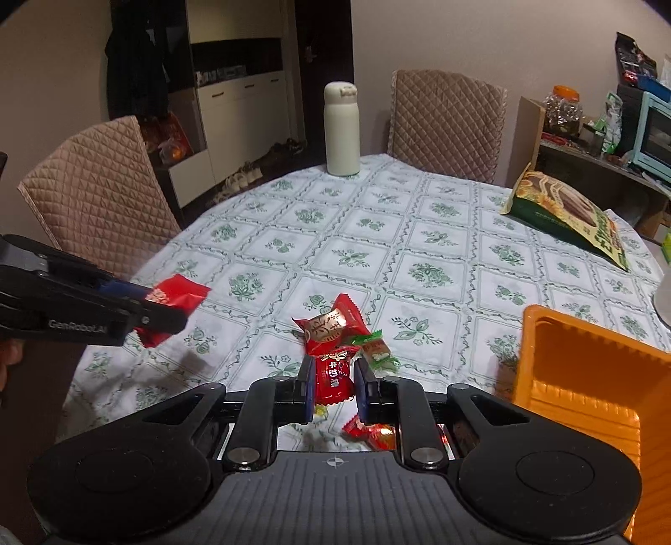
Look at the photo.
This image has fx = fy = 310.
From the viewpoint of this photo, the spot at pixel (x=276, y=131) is 2683 millimeters away.
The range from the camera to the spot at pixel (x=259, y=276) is 370 millimeters.
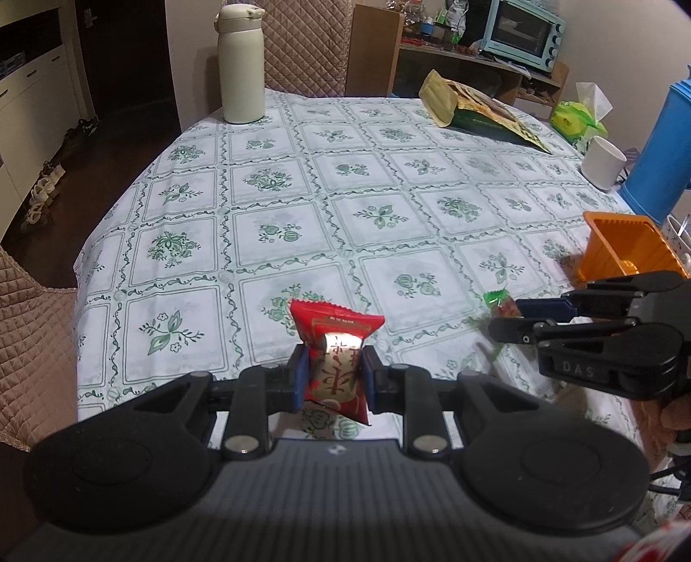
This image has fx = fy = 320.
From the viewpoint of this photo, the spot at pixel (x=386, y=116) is 485 millimeters away.
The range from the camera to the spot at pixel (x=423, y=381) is 91 millimeters.
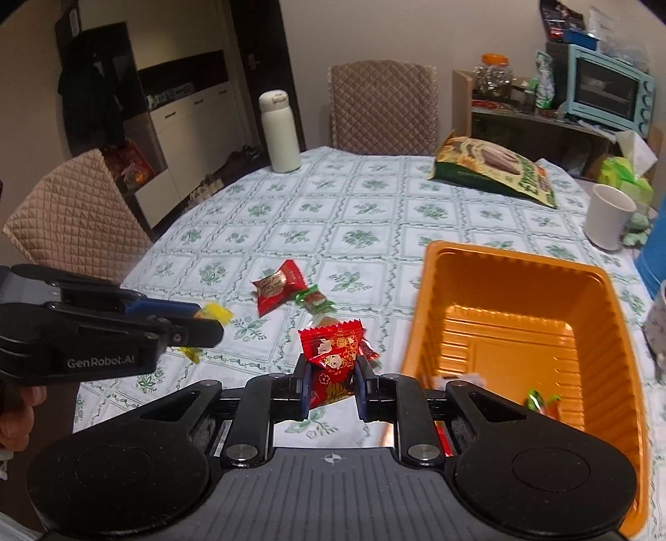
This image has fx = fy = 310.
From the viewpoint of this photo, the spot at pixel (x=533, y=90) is 764 millimeters away.
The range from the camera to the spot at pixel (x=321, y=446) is 234 millimeters.
